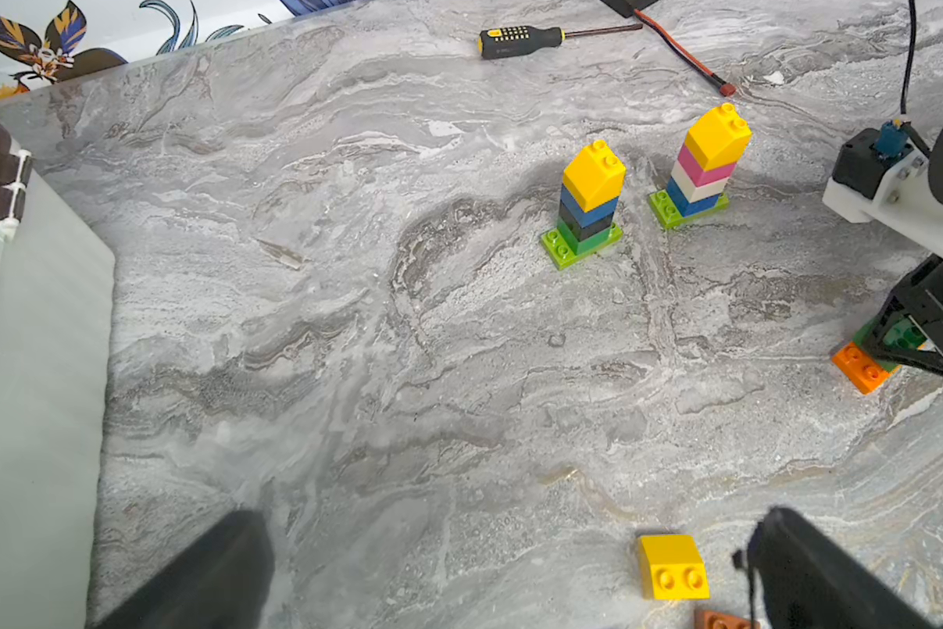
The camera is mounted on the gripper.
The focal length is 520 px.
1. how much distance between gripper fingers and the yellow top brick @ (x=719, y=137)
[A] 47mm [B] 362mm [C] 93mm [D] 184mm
B
